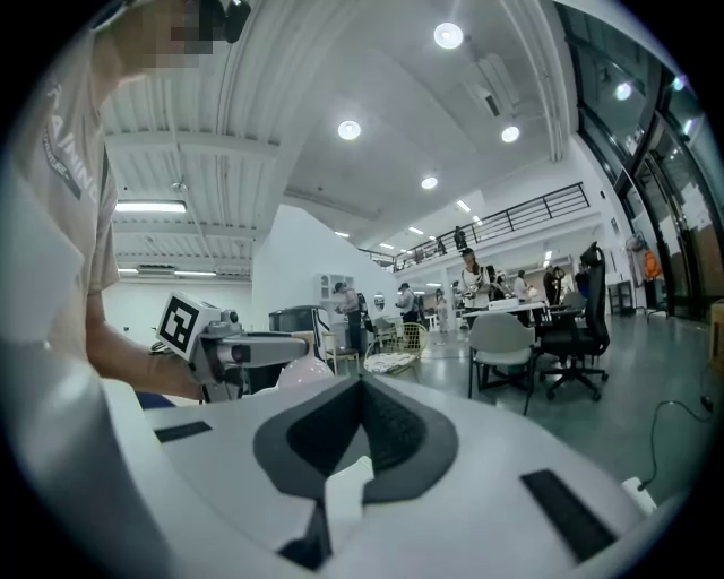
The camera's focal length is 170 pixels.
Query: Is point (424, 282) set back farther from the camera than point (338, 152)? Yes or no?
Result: yes
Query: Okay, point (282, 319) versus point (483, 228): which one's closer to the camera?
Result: point (282, 319)
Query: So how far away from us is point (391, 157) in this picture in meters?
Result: ~4.32 m
